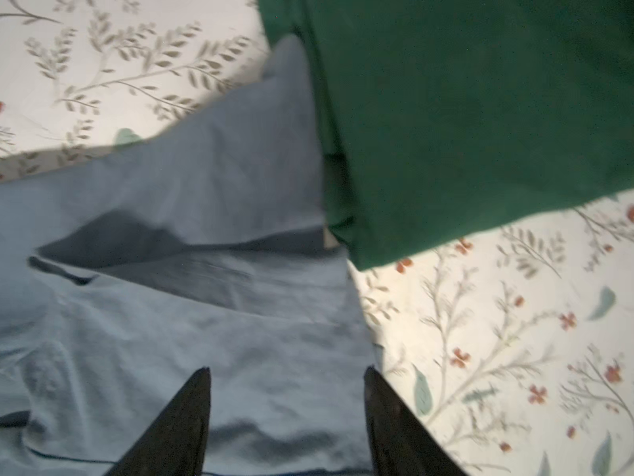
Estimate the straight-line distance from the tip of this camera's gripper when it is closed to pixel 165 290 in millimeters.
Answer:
88

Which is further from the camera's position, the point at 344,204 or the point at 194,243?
the point at 344,204

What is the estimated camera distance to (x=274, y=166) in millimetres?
158

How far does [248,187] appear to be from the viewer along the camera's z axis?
16.0cm

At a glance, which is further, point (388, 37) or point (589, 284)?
point (589, 284)

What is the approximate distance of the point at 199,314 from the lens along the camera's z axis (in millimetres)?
164

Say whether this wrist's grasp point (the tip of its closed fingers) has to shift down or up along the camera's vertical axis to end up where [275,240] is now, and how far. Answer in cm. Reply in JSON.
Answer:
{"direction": "up", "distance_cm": 4.7}

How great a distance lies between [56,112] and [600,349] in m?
0.420

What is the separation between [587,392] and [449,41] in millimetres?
248

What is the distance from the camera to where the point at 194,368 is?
16.6 cm

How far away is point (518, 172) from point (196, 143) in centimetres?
18.5

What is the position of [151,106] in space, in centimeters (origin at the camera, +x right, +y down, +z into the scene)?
(-11.6, -8.6, 17.4)

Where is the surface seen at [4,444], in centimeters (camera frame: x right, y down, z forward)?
(-20.5, 12.7, 15.6)

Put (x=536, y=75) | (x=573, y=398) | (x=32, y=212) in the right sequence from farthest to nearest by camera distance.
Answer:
(x=573, y=398), (x=536, y=75), (x=32, y=212)

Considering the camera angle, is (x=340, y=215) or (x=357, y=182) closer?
(x=357, y=182)

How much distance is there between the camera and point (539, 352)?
8.42 inches

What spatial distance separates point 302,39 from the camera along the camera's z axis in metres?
0.152

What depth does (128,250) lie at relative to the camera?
162 millimetres

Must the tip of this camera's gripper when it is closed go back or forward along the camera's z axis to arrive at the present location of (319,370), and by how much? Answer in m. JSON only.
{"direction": "forward", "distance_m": 0.082}

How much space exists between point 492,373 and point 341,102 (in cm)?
20.6

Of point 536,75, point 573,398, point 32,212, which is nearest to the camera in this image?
point 32,212

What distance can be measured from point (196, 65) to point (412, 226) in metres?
0.176

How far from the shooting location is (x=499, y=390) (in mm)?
211

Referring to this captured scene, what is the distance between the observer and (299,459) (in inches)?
6.69

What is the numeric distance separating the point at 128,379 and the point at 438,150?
0.768 feet

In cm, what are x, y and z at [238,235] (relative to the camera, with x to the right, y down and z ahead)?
(-5.0, -0.2, 16.5)

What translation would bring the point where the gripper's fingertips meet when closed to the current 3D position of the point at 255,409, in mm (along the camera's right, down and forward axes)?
(-29, 55, 77)
